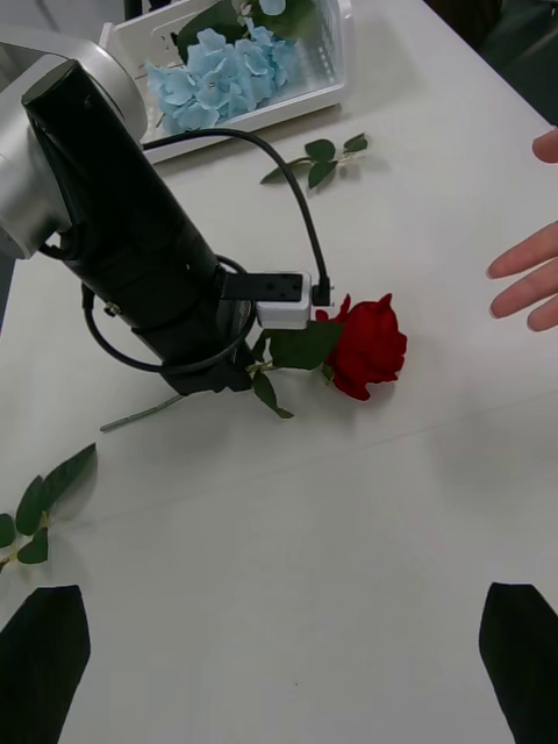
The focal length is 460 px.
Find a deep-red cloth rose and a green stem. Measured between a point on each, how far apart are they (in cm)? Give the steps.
Deep-red cloth rose: pixel (371, 342), depth ≈ 37.1 cm
Green stem: pixel (163, 407), depth ≈ 46.2 cm
Offset across the image ≈ 20.0 cm
Depth offset = 46.2 - 37.1 = 9.1 cm
Distance = √(offset across the image² + depth offset²) = √(20.0² + 9.1²) = 22.0 cm
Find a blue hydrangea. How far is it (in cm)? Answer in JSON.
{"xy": [214, 81], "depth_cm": 60.9}
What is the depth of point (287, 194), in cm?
58.6
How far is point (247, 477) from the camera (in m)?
0.400
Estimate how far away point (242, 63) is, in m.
0.621
